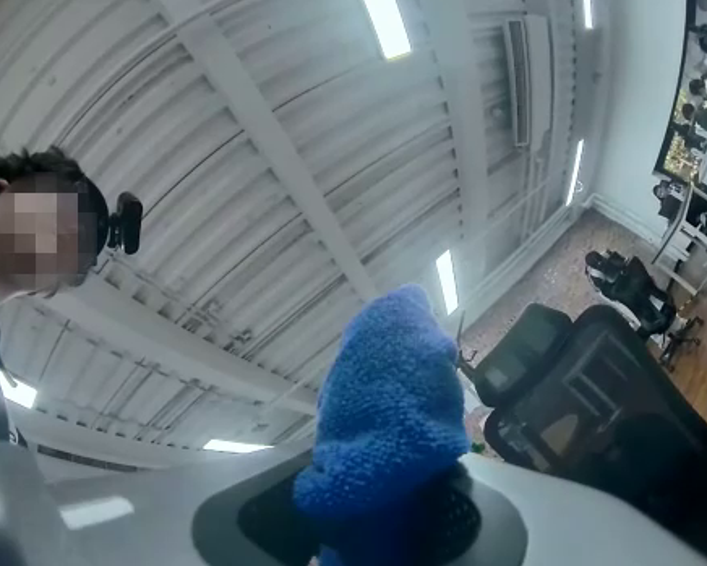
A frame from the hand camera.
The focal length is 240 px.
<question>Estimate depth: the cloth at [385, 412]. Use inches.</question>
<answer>Around 2.7 inches</answer>
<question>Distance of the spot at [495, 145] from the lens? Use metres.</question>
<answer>Around 2.361 metres</answer>
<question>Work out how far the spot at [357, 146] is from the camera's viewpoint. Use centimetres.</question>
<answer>Around 179.9 centimetres</answer>
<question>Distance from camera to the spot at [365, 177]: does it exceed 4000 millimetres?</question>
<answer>No</answer>
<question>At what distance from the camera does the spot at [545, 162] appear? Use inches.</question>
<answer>Around 100.9 inches</answer>
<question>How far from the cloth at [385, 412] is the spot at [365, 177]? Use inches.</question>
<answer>Around 83.3 inches</answer>
